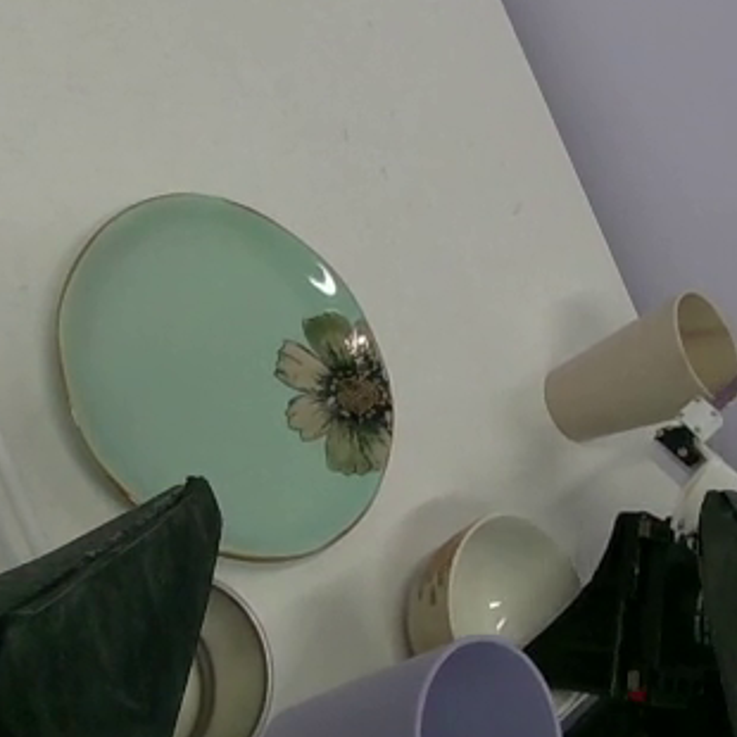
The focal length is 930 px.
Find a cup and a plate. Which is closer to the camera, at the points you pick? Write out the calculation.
Cup: at (671, 357), depth ≈ 63.1 cm
Plate: at (222, 362), depth ≈ 49.3 cm
Depths: 49.3 < 63.1
Answer: plate
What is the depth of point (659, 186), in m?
0.881
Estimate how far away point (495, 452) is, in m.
0.648
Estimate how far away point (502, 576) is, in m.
0.612
